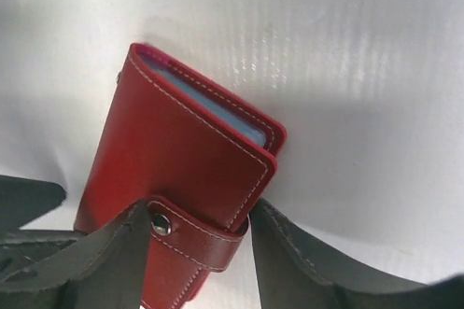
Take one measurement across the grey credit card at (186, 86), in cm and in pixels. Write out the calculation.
True span ≈ 6.1 cm
Opposite edges: (141, 55), (265, 142)
Span in pixels = √((265 - 141)² + (142 - 55)²) = 151 px
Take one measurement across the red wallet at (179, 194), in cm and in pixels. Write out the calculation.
True span ≈ 7.3 cm
Opposite edges: (96, 154), (247, 227)
Span in pixels = √((247 - 96)² + (227 - 154)²) = 168 px
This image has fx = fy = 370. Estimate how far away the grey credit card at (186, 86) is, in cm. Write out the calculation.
Distance from the camera = focal length × true span / span in pixels = 370 × 6.1 / 151 = 14.9 cm
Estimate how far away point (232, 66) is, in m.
0.145
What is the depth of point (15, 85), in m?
0.212
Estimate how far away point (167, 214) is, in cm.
14.2
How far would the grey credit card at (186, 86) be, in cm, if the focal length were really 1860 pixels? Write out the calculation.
Distance from the camera = focal length × true span / span in pixels = 1860 × 6.1 / 151 = 75.1 cm
